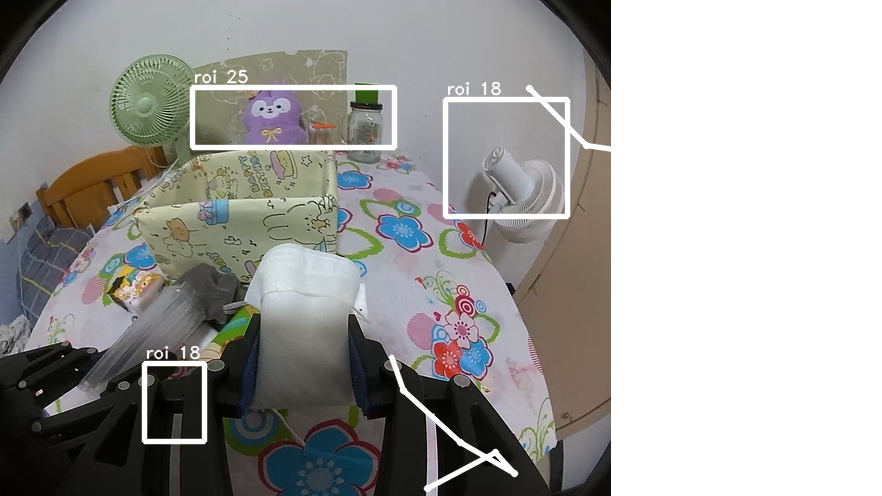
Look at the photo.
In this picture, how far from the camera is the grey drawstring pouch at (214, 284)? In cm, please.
The grey drawstring pouch at (214, 284) sits about 17.8cm away.
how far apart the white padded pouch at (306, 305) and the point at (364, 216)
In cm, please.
It comes to 24.8cm.
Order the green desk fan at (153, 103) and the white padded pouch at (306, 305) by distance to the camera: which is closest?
Pretty sure it's the white padded pouch.
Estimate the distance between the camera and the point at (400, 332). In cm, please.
I'd estimate 19.0cm.
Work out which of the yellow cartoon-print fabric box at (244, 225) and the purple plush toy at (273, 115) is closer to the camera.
Going with the yellow cartoon-print fabric box.
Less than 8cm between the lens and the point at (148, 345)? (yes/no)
no
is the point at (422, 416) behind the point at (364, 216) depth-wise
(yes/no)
no
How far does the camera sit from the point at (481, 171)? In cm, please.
Looks like 58.0cm.
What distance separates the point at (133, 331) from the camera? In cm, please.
The point at (133, 331) sits about 11.0cm away.
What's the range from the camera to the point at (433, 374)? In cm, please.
About 15.7cm from the camera.
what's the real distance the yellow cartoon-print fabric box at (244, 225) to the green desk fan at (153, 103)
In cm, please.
They're about 39.3cm apart.
